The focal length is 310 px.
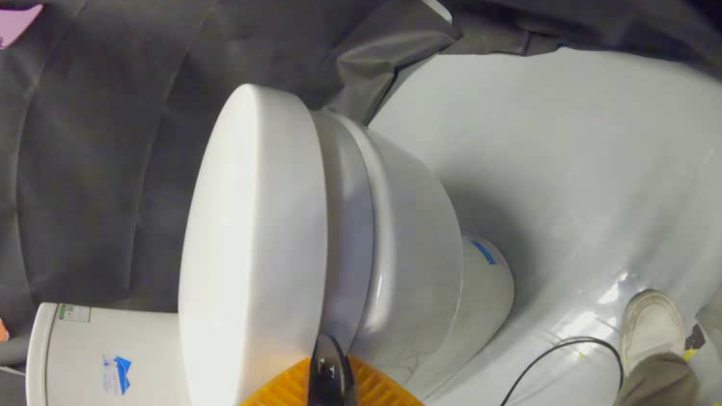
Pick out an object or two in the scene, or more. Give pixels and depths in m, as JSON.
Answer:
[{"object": "black cloth wall", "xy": [111, 175], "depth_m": 0.663}, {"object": "pale floor", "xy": [574, 175], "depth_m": 0.384}]

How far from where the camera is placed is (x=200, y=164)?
0.825 meters

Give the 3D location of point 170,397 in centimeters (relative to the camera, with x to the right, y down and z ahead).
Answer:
(-29.3, 34.0, 31.8)

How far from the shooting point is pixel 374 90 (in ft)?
2.895

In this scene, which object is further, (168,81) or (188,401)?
(168,81)

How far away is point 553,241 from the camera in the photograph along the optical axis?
38.4 cm

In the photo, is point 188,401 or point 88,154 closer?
point 188,401

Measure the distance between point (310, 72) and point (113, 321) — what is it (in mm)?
861

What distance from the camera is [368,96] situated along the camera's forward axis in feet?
2.959

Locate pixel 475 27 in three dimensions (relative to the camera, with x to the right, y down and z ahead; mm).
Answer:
(269, -468, 560)

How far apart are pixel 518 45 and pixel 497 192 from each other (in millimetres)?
370

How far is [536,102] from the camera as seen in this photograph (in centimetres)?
46.3

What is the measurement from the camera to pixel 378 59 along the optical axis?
790 mm

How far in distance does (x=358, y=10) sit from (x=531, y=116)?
1.784 feet

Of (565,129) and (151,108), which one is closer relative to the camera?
(565,129)

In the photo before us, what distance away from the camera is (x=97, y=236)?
2.302ft

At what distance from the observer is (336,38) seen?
0.755 m

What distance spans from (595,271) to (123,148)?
3.459ft
